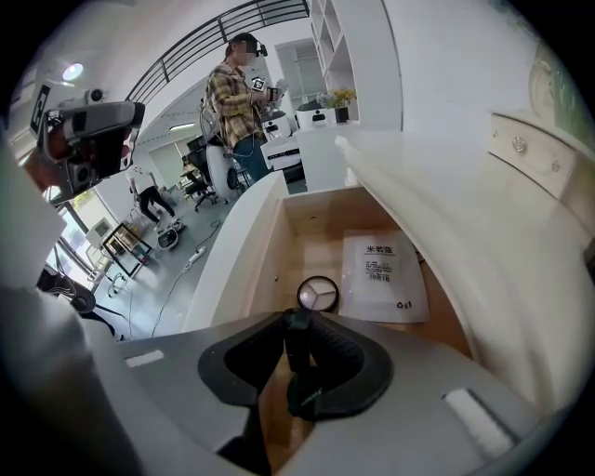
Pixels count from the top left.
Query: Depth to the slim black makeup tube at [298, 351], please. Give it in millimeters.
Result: 95
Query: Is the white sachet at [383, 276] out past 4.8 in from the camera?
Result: yes
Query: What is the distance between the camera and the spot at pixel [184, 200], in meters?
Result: 3.193
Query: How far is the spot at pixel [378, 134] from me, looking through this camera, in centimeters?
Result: 21.8
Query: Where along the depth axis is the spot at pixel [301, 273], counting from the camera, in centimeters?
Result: 20.5
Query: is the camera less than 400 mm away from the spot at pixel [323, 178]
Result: no
